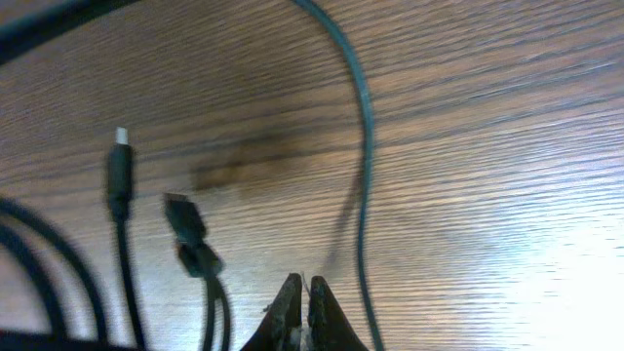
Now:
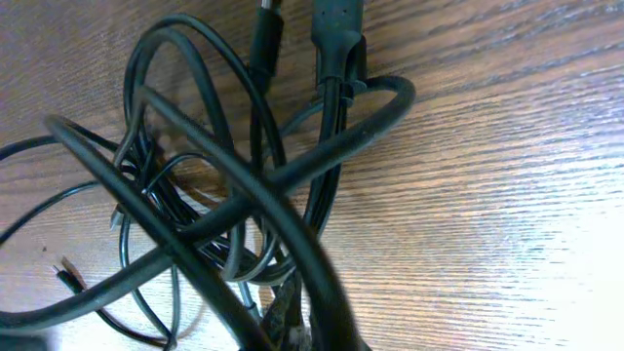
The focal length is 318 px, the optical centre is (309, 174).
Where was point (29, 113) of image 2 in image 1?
[56, 124]
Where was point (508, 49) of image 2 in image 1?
[602, 75]
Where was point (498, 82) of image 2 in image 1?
[591, 102]
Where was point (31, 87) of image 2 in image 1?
[65, 96]
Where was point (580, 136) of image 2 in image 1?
out of view
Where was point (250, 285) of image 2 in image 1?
hidden
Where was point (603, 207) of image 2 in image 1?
out of view
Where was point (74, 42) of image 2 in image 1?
[132, 51]
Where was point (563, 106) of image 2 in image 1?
out of view
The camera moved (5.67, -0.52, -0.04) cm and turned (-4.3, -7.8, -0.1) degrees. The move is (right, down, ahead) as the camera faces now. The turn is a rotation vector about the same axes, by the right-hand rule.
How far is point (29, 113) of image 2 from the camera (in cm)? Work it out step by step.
Same point in image 1: (56, 124)
Lens distortion: small
Corrected for the turn = (56, 124) rotated by (4.3, 7.8, 0.1) degrees = (117, 105)
Disparity in x = 117 - 29 = 88 px
Pixels from centre = 117 - 309 = -192 px
Depth = (focal length × move right - pixels from centre × move ahead) / disparity = (318 × 5.67 - (-192) × (-0.04)) / 88 = (1803.06 - 7.68) / 88 = 1795.38 / 88 = 20.4 cm
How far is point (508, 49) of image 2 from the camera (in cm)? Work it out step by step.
Same point in image 1: (602, 75)
Lens distortion: small
Corrected for the turn = (602, 75) rotated by (4.3, 7.8, 0.1) degrees = (706, 31)
Disparity in x = 706 - 508 = 198 px
Pixels from centre = 706 - 309 = 397 px
Depth = (focal length × move right - pixels from centre × move ahead) / disparity = (318 × 5.67 - 397 × (-0.04)) / 198 = (1803.06 - (-15.88)) / 198 = 1818.94 / 198 = 9.2 cm
